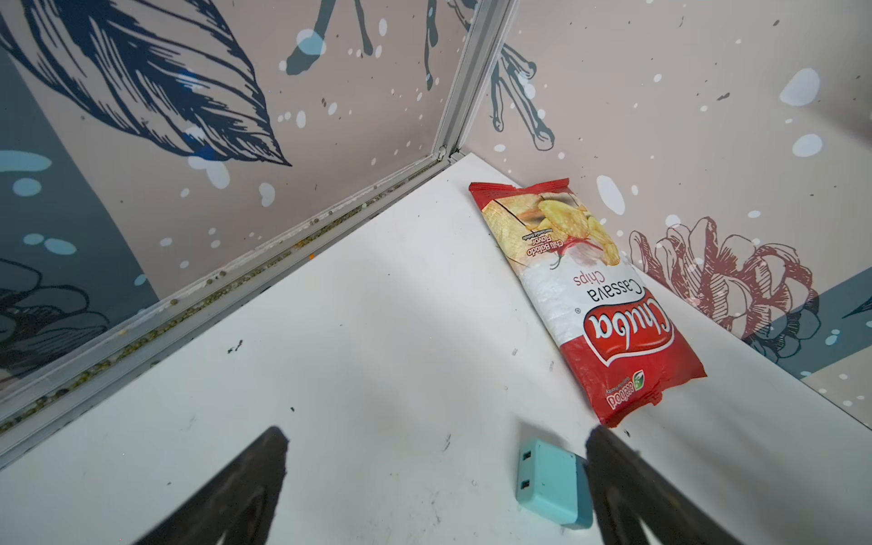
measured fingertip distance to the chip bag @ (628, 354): 28.2 cm.
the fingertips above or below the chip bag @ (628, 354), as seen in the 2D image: Below.
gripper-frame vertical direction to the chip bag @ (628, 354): Down.
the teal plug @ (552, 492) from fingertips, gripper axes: Right 8.2 cm, down 13.4 cm, forward 5.8 cm.
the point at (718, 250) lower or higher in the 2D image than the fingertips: Higher.
